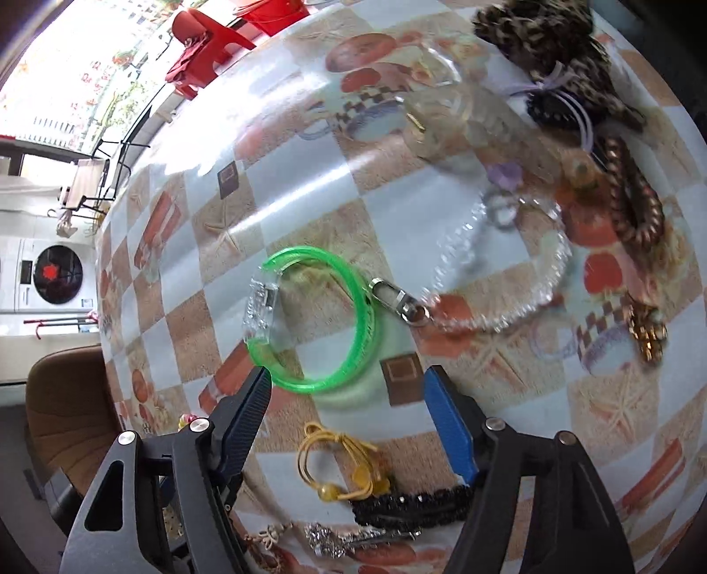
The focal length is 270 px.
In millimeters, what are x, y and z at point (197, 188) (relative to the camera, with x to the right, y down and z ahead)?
(-122, -93, 186)

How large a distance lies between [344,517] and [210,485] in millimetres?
134

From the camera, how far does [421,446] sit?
12.2cm

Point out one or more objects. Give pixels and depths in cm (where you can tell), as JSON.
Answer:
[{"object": "table", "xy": [309, 186], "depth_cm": 14.8}, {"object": "green bangle", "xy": [316, 318]}, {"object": "yellow cord bracelet", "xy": [340, 459]}, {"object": "black hair clip", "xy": [410, 504], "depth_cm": 11.5}]

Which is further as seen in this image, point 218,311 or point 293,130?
point 218,311

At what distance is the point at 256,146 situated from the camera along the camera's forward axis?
0.531 feet

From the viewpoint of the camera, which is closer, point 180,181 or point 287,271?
point 287,271

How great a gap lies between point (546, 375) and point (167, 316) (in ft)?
0.906

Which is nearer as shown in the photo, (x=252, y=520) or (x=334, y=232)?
(x=334, y=232)

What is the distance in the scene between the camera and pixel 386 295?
0.427 feet

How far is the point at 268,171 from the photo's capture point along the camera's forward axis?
159 mm

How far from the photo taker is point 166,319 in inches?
8.13

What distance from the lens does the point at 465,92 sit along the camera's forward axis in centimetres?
8.8

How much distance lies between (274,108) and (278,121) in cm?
1.7

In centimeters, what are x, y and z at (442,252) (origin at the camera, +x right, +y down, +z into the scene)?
(4.5, -2.3, 12.0)

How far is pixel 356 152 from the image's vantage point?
0.448ft

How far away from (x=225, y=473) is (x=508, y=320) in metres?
0.126

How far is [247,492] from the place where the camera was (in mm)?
172
